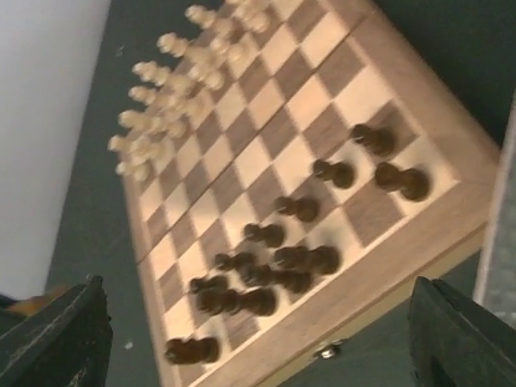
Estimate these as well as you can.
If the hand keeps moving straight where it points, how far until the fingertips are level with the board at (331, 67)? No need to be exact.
I'd say 9 in.

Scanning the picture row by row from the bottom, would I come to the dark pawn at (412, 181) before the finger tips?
No.

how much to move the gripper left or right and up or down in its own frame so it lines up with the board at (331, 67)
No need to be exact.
The sideways and vertical offset from the gripper's axis to the board at (331, 67) is 2 in to the right and 1 in down.

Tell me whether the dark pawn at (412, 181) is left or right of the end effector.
Right, as far as I can tell.

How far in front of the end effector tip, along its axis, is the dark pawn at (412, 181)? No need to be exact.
5 in.

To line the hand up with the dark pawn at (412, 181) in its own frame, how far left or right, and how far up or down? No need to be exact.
Move the gripper 3 in to the right and 2 in down.

